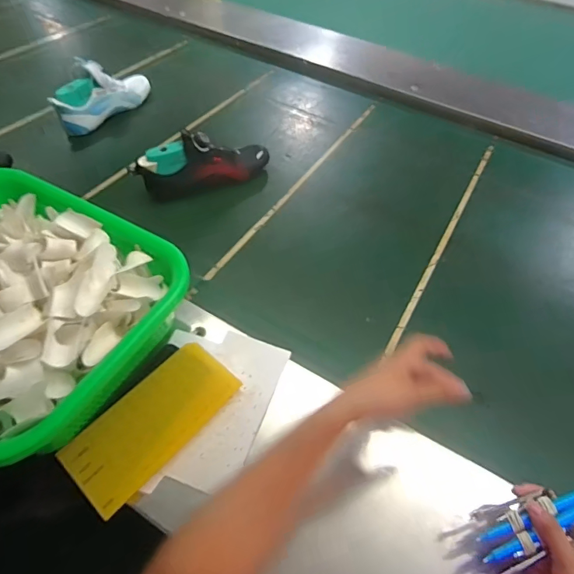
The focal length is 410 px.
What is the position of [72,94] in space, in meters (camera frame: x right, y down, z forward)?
(-0.448, -0.405, 0.865)

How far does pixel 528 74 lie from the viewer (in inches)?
76.20

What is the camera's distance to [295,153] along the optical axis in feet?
2.934

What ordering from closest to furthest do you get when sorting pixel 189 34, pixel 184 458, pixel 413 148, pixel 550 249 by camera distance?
pixel 184 458 → pixel 550 249 → pixel 413 148 → pixel 189 34

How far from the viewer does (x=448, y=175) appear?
0.860 meters

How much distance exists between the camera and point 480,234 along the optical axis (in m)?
0.762

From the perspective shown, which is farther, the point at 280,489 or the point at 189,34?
the point at 189,34

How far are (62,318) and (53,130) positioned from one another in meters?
0.742

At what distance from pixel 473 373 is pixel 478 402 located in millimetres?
50

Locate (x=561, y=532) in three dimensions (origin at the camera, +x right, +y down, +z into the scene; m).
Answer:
(0.258, 0.229, 0.383)

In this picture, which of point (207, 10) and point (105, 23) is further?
point (207, 10)

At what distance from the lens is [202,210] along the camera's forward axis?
31.04 inches

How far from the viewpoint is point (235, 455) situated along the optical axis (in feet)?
1.621

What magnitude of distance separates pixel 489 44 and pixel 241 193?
1.912 m

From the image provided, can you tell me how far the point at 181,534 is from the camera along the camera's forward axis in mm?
391

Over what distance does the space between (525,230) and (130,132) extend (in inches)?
33.85

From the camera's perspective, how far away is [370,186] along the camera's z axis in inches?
32.53

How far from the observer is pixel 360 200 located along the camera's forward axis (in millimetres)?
814

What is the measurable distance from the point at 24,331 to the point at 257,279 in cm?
41.9

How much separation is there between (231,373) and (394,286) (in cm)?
36.4

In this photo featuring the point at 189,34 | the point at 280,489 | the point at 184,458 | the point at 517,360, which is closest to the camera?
the point at 280,489

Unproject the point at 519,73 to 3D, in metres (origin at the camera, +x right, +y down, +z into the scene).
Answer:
(1.180, -1.086, 1.938)

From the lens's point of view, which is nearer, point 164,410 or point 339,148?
point 164,410
